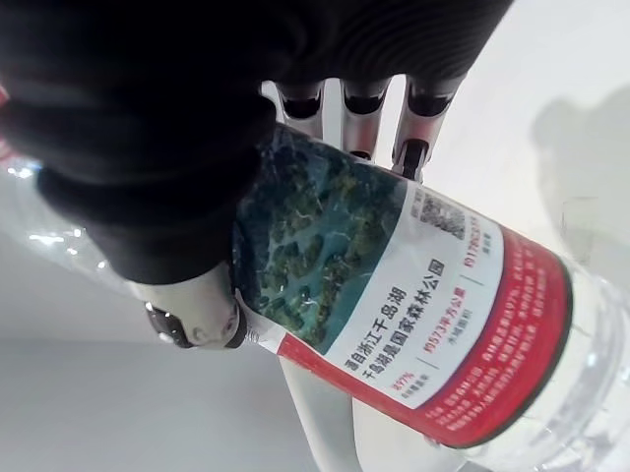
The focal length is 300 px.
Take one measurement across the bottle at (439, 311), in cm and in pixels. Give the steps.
Real size ≈ 6.0 cm
Endpoints: (387, 414), (486, 219)
Size in the image = √((486 − 387)² + (414 − 219)²) = 219 px
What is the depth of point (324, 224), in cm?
7.3
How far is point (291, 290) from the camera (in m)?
0.08
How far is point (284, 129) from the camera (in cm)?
8.7
